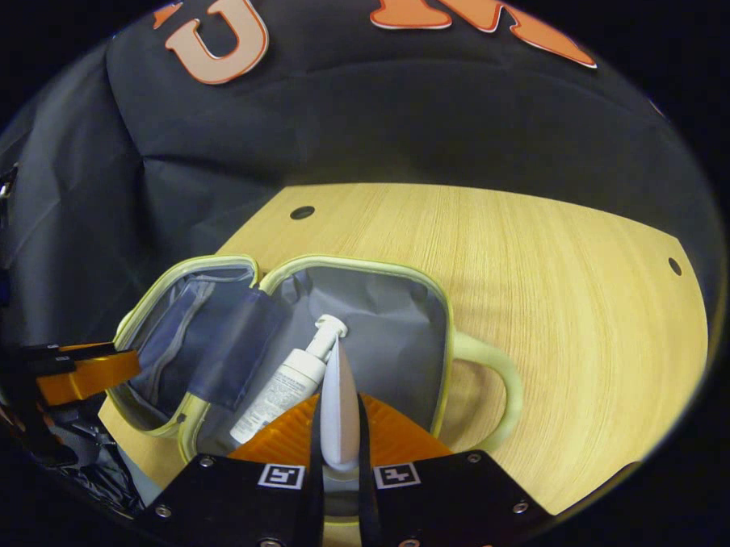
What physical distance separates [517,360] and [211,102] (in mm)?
771

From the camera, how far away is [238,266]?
34.6cm

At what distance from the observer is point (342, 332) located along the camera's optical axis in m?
0.286

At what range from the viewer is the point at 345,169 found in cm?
53.9

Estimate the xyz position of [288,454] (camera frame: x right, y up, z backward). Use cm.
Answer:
(-2.6, -7.7, -7.1)

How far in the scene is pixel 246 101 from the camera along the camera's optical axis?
0.385 meters

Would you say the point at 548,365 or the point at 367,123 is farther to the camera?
the point at 367,123

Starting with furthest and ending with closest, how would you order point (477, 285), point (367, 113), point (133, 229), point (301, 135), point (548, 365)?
point (133, 229) → point (301, 135) → point (367, 113) → point (477, 285) → point (548, 365)

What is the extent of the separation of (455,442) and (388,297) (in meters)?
0.199

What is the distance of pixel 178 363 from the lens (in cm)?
26.3

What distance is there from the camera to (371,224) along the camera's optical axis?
0.470m

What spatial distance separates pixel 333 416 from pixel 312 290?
0.243 m

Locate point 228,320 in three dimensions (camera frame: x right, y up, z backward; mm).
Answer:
(-151, -59, -254)

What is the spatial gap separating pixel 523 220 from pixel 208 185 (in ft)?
2.576

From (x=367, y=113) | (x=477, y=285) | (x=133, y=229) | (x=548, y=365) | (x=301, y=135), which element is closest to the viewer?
(x=548, y=365)

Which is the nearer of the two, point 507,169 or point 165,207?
point 507,169

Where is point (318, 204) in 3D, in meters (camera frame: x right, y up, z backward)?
(-0.102, 0.178, -0.560)

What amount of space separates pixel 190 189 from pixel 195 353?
0.598 m

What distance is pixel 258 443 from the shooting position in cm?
7.6

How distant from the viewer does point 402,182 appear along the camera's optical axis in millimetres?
540

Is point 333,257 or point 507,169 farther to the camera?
point 507,169

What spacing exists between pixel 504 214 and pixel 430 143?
20.0 cm

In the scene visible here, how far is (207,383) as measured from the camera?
19.8 centimetres
